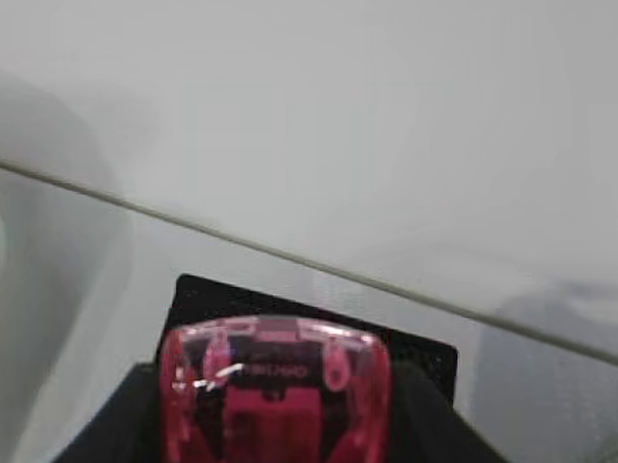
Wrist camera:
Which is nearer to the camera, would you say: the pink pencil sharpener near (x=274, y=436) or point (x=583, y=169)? The pink pencil sharpener near (x=274, y=436) is closer to the camera.
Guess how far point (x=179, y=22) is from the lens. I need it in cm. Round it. The depth is 35 cm.
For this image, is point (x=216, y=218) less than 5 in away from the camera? No.
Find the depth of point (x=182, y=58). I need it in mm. 342 mm, roughly.
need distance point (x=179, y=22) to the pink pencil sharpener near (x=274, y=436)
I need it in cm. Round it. Looks like 29 cm.
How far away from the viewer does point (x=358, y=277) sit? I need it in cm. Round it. I'd estimate 30 cm.
